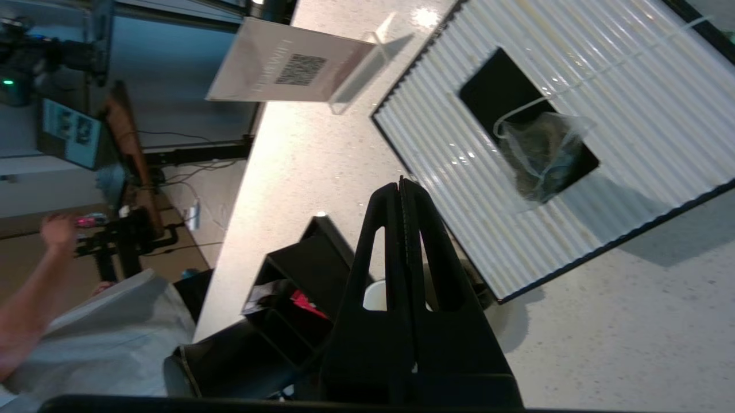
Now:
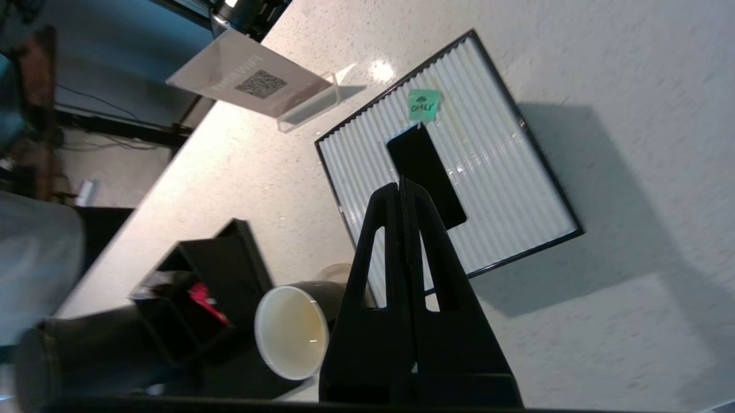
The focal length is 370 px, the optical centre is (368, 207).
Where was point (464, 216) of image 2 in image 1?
[595, 159]
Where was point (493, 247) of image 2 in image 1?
[654, 193]
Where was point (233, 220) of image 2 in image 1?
[313, 219]
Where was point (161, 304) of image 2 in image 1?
[269, 315]
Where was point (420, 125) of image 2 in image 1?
[498, 51]
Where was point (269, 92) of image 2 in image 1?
[310, 75]
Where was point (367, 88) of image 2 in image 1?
[415, 35]
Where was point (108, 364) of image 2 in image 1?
[240, 378]
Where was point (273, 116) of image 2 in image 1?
[323, 100]
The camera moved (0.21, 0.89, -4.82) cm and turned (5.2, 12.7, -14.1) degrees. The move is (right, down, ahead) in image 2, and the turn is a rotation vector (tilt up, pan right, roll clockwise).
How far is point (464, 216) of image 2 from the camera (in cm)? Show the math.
Same point in image 1: (595, 159)
Lens distortion: small
Without the rotation = (595, 159) rotated by (-5.2, -12.7, 14.1) degrees = (495, 237)
Parallax in x = 495 - 464 = 31 px
Pixels from centre = 495 - 368 = 127 px
Depth = (focal length * move right - pixels from centre * move ahead) / parallax = (370 * 0.21 - 127 * (-4.82)) / 31 = (77.7 - (-612.14)) / 31 = 689.84 / 31 = 22.3 cm
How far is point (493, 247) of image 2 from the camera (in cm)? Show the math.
Same point in image 1: (654, 193)
Lens distortion: small
Without the rotation = (654, 193) rotated by (-5.2, -12.7, 14.1) degrees = (535, 279)
Parallax in x = 535 - 493 = 42 px
Pixels from centre = 535 - 368 = 167 px
Depth = (focal length * move right - pixels from centre * move ahead) / parallax = (370 * 0.21 - 167 * (-4.82)) / 42 = (77.7 - (-804.94)) / 42 = 882.64 / 42 = 21.0 cm
